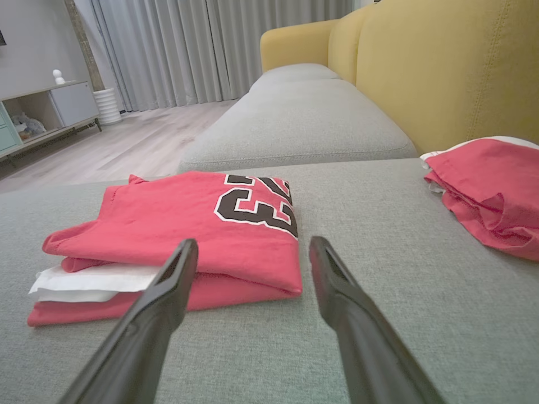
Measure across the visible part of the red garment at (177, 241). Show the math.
Real size ~ 20.7 cm
Opposite edges: (44, 250), (297, 234)
Apparent size = sqrt((297 - 44)**2 + (250 - 234)**2) = 254 px
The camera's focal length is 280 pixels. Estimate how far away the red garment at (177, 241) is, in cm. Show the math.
Depth = focal length * real size / apparent size = 280 * 20.7 / 254 = 22.8 cm
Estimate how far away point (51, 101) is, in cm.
226.9
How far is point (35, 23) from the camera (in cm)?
240.4
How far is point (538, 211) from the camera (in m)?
0.196
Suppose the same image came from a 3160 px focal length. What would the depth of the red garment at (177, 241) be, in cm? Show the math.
Depth = focal length * real size / apparent size = 3160 * 20.7 / 254 = 257.5 cm
